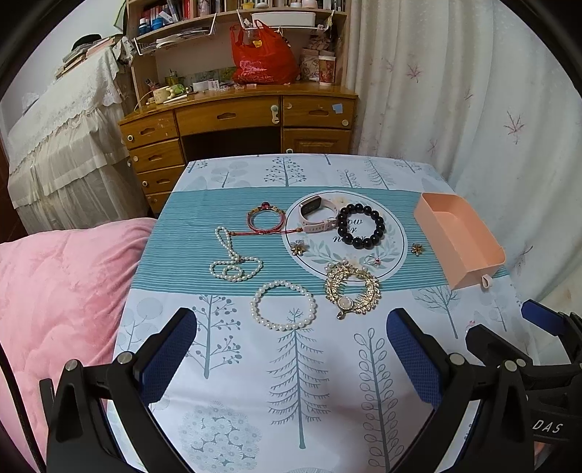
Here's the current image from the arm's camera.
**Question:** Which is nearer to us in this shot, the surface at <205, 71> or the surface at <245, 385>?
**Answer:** surface at <245, 385>

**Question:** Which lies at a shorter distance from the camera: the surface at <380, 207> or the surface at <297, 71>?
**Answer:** surface at <380, 207>

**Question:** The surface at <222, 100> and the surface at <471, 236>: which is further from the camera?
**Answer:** surface at <222, 100>

